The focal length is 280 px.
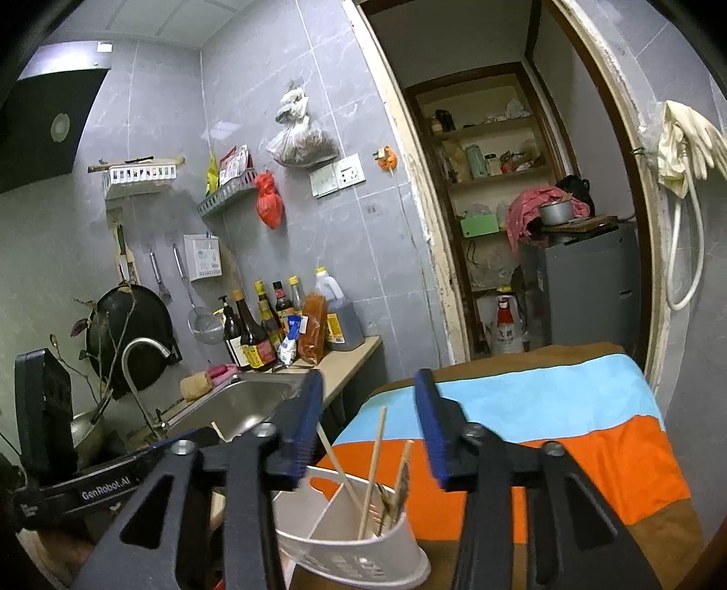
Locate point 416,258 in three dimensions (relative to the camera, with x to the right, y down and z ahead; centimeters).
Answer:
(14.2, -13.1, 75.9)

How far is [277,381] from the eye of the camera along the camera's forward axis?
74.8 cm

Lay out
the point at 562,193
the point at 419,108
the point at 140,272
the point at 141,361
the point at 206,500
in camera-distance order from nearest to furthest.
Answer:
the point at 206,500
the point at 141,361
the point at 140,272
the point at 562,193
the point at 419,108

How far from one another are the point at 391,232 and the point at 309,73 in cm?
62.2

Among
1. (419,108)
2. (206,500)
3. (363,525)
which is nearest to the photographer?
(206,500)

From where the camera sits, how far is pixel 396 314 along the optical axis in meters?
0.834

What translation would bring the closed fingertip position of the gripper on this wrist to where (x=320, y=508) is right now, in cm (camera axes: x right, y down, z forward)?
(-4.9, 17.8, 10.7)

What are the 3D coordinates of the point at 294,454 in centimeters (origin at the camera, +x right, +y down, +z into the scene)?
(-2.1, 4.4, 7.3)

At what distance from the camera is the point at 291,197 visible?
84.3cm

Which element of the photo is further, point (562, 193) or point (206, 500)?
point (562, 193)

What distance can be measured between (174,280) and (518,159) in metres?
2.111

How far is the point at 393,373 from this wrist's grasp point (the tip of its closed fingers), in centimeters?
79.7

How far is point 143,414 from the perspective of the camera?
20.20 inches

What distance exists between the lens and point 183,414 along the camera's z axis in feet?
2.105

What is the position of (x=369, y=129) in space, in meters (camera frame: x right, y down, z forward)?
(0.012, -0.502, 0.678)

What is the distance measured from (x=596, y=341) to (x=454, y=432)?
127.6 centimetres

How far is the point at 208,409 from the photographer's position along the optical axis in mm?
710

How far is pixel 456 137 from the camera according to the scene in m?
1.671

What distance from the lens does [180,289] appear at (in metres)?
0.802

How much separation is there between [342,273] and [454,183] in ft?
4.498

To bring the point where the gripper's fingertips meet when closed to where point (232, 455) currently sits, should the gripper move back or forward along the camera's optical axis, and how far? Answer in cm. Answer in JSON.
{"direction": "back", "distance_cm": 6.2}

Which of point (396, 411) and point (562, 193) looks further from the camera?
point (562, 193)

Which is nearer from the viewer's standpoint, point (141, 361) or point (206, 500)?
point (206, 500)

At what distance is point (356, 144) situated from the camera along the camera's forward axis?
0.707 m

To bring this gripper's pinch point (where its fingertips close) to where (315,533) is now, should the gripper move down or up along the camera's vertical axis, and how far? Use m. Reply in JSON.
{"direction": "down", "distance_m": 0.138}

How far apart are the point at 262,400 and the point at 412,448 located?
1.936 ft

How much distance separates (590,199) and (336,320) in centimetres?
160.1
